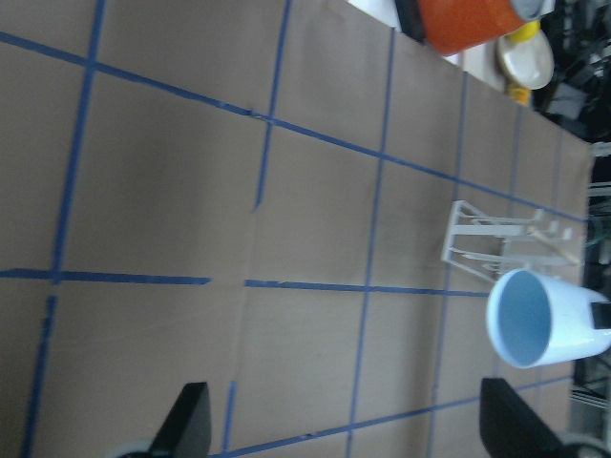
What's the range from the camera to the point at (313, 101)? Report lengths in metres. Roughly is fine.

~0.70 m

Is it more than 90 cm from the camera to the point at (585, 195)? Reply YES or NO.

YES

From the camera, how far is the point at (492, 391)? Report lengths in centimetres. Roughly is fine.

~14 cm

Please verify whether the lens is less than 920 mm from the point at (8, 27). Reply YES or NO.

YES

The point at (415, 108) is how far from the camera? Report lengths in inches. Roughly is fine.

~34 in

